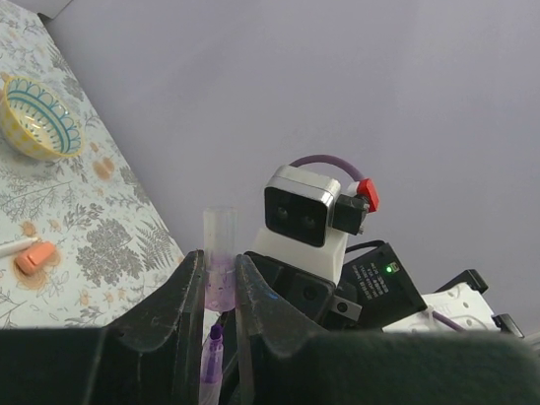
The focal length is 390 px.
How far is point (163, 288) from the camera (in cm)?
10.4
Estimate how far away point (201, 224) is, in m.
0.804
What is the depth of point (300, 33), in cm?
70.9
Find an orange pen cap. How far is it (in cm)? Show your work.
Position in the image: (34, 256)
Endpoints: (20, 268), (54, 245)
Span in pixels = sqrt((54 - 20)**2 + (268 - 245)**2) = 41 px
Actual span ~ 4.6 cm
Depth = focal length * actual span / span in pixels = 390 * 4.6 / 41 = 43.8 cm
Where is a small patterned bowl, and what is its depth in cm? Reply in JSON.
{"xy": [40, 128], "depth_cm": 54.5}
